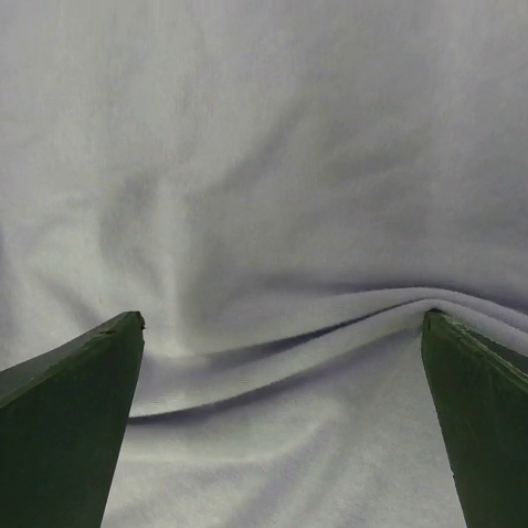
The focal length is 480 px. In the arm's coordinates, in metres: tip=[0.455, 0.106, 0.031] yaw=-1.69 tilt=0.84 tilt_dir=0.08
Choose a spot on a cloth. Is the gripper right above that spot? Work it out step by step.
Cloth: at (283, 366)
Spot straight below the gripper: (292, 312)
Gap right in the image ≈ -0.004 m
Gap up in the image ≈ -0.020 m
Image right, in the arm's axes = (cos(yaw), sin(yaw)) = (cos(-1.69), sin(-1.69)) = (-0.119, -0.993)
Image up, in the arm's axes = (-sin(yaw), cos(yaw)) = (0.993, -0.119)
Move = gap right × image right + gap up × image up = -0.004 × (-0.119, -0.993) + (-0.020) × (0.993, -0.119) = (-0.019, 0.006) m
New position = tip + move = (0.455, 0.106) + (-0.019, 0.006) = (0.436, 0.112) m
Length of the move = √((-0.019)² + 0.006²) = 0.01992 m
Lined up (within 0.02 m)? 0.01992 < 0.02, so yes
